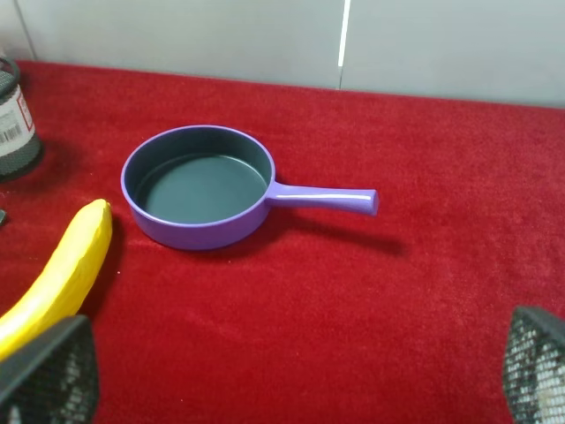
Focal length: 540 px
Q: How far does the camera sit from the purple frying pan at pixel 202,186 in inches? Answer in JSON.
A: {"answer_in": 21.6}
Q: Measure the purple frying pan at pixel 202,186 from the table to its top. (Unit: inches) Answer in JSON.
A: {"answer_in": 2.2}
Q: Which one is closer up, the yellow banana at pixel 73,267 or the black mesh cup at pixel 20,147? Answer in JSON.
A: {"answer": "yellow banana"}
